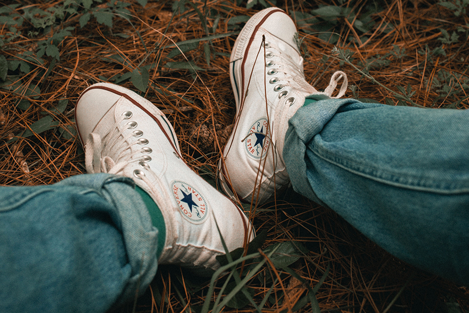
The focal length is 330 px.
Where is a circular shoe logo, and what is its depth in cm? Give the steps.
Location: (190, 202)
Opposite edges: (175, 181), (203, 221)
Size in pixels = sqrt((203 - 175)**2 + (221 - 181)**2) = 49 px
Physical size ~ 6.0 cm
Depth = focal length * physical size / size in pixels = 330 * 6.0 / 49 = 40.4 cm
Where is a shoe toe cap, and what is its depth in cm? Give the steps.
Location: (93, 107)
Opposite edges: (78, 132), (105, 87)
Size in pixels = sqrt((105 - 78)**2 + (132 - 87)**2) = 52 px
Physical size ~ 8.3 cm
Depth = focal length * physical size / size in pixels = 330 * 8.3 / 52 = 52.7 cm
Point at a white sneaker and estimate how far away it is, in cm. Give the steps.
Location: (265, 104)
Opposite edges: (248, 201), (279, 9)
Size in pixels = sqrt((279 - 248)**2 + (201 - 9)**2) = 194 px
Physical size ~ 29.6 cm
Depth = focal length * physical size / size in pixels = 330 * 29.6 / 194 = 50.4 cm
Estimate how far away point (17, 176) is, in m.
0.493
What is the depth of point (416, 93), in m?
0.577
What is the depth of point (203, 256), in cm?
39.1
